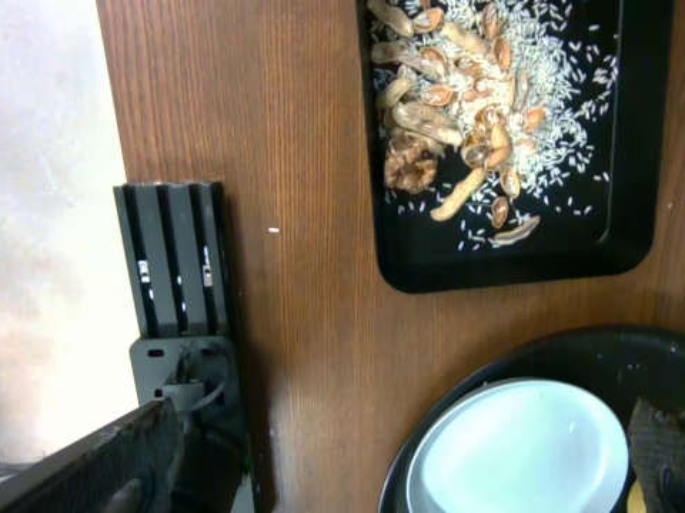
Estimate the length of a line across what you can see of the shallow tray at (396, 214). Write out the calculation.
True span: about 19.0 cm
Opposite edges: (370, 146), (661, 146)
Apparent span = 661 - 370 = 291 px
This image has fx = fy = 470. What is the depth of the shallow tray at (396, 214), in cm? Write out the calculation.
Depth = focal length * true span / apparent span = 470 * 19.0 / 291 = 30.7 cm
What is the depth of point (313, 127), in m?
0.304
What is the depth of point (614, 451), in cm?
38.6
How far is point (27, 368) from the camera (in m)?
0.960
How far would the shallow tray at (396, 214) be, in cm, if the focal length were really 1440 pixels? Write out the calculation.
Depth = focal length * true span / apparent span = 1440 * 19.0 / 291 = 94.0 cm
